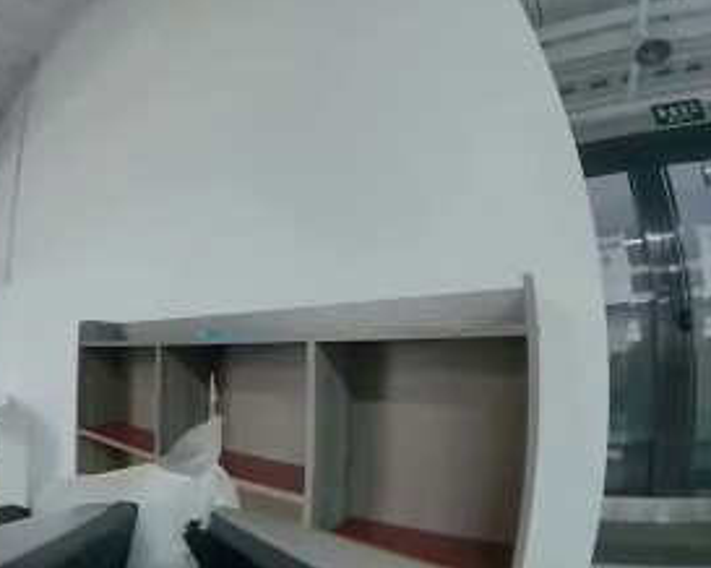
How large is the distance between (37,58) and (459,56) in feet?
7.326

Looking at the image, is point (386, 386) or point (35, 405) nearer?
point (386, 386)

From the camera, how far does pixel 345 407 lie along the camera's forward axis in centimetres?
59.4

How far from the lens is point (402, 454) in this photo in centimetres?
58.6

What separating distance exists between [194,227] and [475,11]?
68.1cm

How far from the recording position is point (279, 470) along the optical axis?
593 millimetres

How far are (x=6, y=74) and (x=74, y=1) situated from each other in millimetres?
722

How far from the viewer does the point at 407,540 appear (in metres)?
0.511

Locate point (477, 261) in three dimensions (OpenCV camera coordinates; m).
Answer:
(0.172, -0.031, 0.594)

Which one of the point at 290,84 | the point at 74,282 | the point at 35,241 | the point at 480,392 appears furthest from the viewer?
the point at 35,241

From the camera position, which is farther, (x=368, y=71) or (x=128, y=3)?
(x=128, y=3)

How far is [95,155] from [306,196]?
0.870 meters

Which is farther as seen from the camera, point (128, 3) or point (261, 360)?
point (128, 3)

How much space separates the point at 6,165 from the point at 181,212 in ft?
5.589

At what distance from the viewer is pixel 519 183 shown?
0.585m

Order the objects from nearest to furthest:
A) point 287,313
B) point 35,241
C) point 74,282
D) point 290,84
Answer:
1. point 287,313
2. point 290,84
3. point 74,282
4. point 35,241

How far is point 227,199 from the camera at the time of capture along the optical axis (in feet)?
2.620

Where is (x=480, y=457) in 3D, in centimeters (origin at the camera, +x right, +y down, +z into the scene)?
(18.2, 22.7, 54.7)

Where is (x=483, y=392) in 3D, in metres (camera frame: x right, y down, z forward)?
(0.178, 0.141, 0.563)

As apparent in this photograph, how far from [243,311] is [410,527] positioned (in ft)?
1.539

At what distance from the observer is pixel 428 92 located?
2.147 feet

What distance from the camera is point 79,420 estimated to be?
2.335 ft

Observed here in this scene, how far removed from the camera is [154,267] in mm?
869
